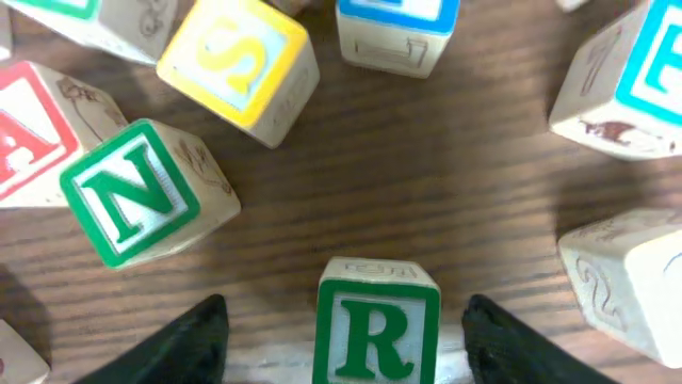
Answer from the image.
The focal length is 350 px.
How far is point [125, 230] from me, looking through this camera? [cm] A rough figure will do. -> 9 cm.
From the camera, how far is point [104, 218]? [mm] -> 88 mm.
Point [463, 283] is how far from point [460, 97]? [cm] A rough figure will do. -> 6 cm.
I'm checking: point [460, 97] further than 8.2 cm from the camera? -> Yes.
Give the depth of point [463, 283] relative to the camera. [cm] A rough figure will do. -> 11 cm.
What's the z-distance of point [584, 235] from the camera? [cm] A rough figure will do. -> 11 cm.
